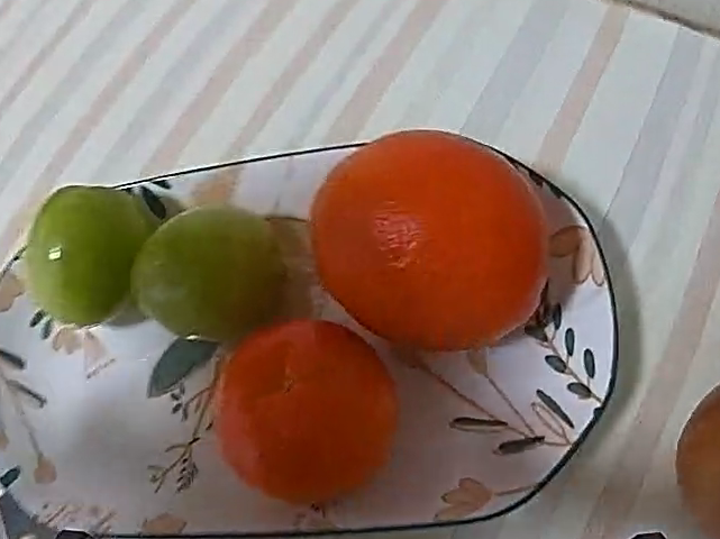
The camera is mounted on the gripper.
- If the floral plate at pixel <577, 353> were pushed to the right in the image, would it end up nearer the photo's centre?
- No.
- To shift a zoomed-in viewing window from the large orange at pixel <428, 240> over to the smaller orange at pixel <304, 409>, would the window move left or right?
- Left.
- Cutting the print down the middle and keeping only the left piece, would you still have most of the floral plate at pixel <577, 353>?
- No.
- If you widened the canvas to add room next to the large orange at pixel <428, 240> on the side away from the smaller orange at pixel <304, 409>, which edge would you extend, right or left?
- Right.
